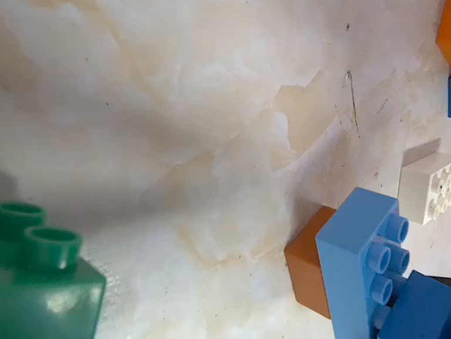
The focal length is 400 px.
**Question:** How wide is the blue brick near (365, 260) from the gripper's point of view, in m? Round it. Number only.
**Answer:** 0.03

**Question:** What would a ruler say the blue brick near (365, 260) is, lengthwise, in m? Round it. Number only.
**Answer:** 0.06

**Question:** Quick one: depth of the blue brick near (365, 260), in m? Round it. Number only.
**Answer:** 0.14

